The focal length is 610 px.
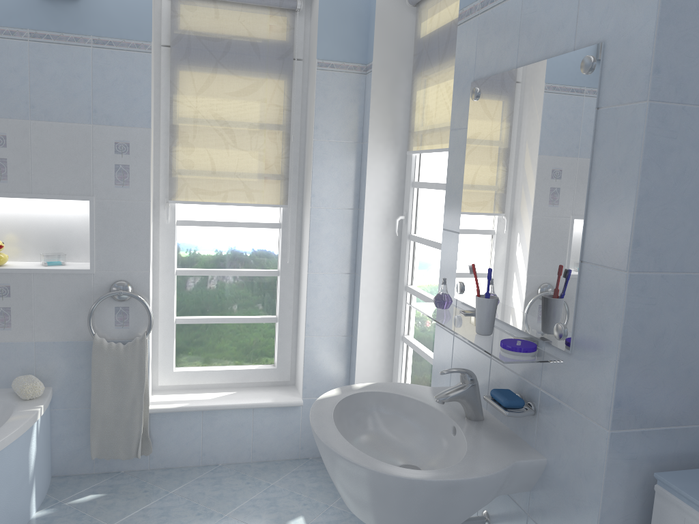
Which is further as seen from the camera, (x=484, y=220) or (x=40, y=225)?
(x=40, y=225)

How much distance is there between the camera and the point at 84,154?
2.73m

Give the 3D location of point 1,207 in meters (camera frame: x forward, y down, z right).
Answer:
(2.84, -0.25, -1.64)

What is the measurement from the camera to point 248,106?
3.04 m

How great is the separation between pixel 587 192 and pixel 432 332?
4.73 ft

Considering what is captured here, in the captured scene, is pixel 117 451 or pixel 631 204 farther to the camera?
pixel 117 451

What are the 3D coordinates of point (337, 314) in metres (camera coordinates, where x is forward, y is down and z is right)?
(3.15, 0.27, -0.06)

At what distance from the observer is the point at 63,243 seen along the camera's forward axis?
2.93 m

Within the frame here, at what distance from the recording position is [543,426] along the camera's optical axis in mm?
1478

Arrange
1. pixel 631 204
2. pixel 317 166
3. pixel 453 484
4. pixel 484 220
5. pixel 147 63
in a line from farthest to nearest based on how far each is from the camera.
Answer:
pixel 317 166 → pixel 147 63 → pixel 484 220 → pixel 453 484 → pixel 631 204

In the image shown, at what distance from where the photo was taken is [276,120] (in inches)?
122

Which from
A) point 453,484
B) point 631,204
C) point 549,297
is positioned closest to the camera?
point 631,204

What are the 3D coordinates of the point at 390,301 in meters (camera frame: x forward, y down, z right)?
(3.11, 0.20, 0.21)

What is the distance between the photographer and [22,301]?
275cm

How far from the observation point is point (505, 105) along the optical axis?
1.67 m

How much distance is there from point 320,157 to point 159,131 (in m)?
0.80

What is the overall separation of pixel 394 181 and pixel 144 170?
47.1 inches

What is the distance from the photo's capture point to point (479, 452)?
1.48 m

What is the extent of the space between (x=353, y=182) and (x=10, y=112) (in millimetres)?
1572

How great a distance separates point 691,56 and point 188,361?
268cm

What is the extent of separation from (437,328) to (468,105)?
2.47ft

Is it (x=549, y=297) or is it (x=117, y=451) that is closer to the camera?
(x=549, y=297)

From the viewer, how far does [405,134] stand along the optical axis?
2993 mm
